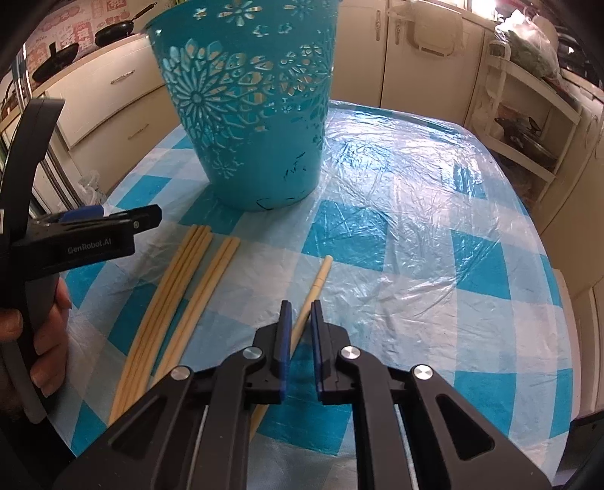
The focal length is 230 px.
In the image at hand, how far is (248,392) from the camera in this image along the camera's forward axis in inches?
2.42

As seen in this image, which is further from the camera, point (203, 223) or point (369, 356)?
point (203, 223)

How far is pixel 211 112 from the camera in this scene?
0.104 metres

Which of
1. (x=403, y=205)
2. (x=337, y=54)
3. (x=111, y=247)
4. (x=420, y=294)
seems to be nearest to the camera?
(x=111, y=247)

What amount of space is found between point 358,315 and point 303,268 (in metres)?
0.045

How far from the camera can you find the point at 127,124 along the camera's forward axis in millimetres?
768

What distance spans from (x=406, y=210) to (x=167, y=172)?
250mm

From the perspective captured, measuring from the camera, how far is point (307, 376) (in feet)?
0.349

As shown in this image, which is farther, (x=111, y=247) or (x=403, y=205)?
(x=403, y=205)

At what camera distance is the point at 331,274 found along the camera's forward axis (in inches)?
5.61

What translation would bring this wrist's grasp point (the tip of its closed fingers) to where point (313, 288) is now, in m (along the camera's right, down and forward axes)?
(0.005, -0.015, 0.008)

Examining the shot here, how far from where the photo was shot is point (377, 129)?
10.07 inches

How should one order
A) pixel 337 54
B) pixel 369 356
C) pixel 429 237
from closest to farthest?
1. pixel 369 356
2. pixel 429 237
3. pixel 337 54

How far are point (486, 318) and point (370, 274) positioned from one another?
0.089m

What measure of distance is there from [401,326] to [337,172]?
14.6 cm

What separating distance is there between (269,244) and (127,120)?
121.2 centimetres

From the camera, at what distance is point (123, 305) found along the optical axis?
13.0 cm

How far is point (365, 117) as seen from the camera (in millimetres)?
276

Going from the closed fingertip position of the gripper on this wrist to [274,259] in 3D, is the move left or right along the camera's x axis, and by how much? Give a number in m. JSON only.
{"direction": "left", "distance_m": 0.019}

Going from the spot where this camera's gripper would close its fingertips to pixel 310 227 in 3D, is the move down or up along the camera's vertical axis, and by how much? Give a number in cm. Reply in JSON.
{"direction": "up", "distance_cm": 5.4}

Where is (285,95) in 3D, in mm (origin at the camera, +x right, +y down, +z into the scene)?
(-9, -85, 105)

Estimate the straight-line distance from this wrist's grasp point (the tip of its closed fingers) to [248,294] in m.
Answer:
0.036

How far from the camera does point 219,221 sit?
0.569 ft

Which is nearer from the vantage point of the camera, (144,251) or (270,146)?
(270,146)

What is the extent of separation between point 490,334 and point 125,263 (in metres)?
0.275

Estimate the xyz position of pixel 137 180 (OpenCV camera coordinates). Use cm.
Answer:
(-19.9, -8.7, 22.0)

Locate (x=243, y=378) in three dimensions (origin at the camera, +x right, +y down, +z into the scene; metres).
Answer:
(-0.018, 0.039, 0.063)
